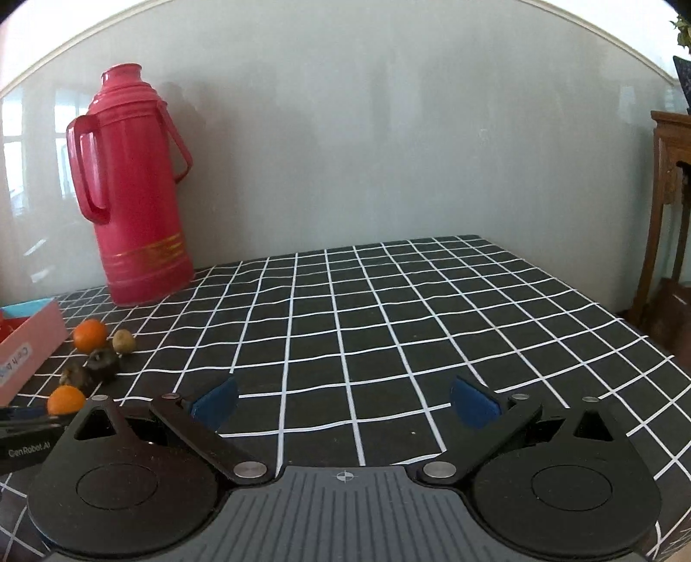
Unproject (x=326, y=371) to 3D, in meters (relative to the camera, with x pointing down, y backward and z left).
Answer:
(0.056, -0.247, 0.013)

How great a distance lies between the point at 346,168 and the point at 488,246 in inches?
10.59

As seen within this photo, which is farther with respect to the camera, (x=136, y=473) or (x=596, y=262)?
(x=596, y=262)

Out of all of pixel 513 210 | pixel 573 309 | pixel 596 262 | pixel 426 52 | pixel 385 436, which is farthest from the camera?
pixel 596 262

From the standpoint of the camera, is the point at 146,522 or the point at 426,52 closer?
the point at 146,522

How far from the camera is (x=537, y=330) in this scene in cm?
26.2

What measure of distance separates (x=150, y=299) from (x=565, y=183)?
81.5cm

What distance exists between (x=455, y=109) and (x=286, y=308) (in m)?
0.455

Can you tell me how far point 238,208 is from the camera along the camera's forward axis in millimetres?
512

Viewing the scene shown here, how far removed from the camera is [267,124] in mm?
465

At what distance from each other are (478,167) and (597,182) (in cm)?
36.1

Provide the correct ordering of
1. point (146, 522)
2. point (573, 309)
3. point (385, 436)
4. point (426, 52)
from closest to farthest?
point (146, 522)
point (385, 436)
point (573, 309)
point (426, 52)

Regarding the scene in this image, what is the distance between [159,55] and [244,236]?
39.1 centimetres

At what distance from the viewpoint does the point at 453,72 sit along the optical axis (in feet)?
1.489

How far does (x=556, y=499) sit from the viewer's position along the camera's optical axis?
40 mm

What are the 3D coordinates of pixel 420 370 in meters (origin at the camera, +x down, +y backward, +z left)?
(0.054, -0.237, -0.059)

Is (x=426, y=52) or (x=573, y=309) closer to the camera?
(x=573, y=309)

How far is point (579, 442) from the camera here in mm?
55

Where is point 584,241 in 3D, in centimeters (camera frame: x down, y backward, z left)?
(-13.7, -60.7, -57.6)

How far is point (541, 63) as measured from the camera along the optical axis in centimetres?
44.6

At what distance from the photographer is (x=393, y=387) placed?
223 millimetres

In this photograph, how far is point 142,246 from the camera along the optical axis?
1.257ft

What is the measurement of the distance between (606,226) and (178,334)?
3.003 feet
